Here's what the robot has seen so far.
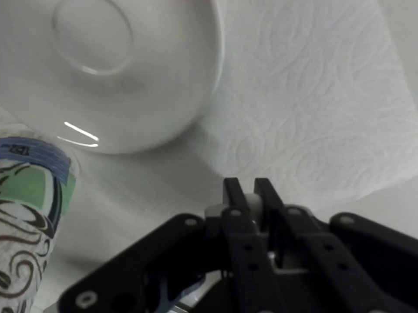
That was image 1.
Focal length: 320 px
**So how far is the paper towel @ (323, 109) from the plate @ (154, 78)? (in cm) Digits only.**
9

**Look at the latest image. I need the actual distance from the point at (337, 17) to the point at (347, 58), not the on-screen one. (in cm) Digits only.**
2

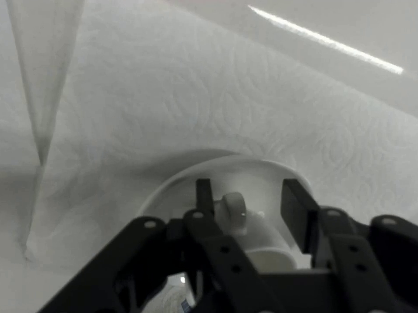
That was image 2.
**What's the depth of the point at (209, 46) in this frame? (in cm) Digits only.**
15

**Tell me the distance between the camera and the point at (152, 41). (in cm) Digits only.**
14

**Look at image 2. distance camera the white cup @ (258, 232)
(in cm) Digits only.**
16

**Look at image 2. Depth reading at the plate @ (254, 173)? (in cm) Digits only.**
19

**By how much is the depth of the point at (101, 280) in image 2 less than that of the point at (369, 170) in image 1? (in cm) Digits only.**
11

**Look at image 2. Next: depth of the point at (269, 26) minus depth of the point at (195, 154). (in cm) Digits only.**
-3

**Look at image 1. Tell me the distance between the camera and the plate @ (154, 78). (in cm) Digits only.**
16

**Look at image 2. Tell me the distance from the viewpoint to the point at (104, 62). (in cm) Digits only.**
14

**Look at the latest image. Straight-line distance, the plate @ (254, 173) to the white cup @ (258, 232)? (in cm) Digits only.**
4

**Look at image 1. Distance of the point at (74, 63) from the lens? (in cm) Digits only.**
16

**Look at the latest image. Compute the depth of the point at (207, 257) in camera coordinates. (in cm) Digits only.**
9

